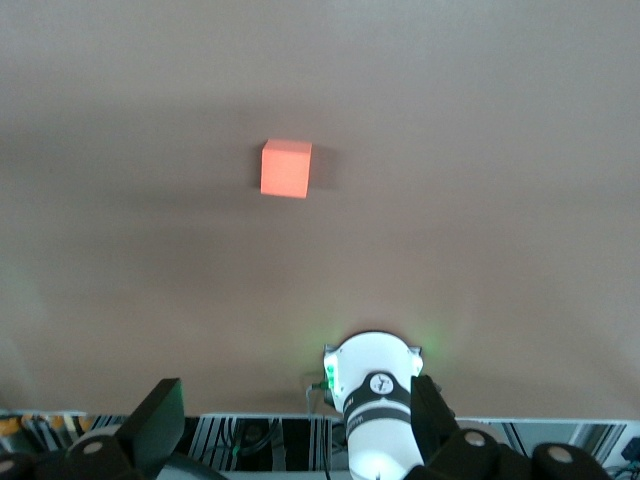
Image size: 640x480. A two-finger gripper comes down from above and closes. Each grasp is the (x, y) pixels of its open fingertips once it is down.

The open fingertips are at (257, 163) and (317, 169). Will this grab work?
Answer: Yes

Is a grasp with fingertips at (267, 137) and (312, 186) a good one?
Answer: Yes

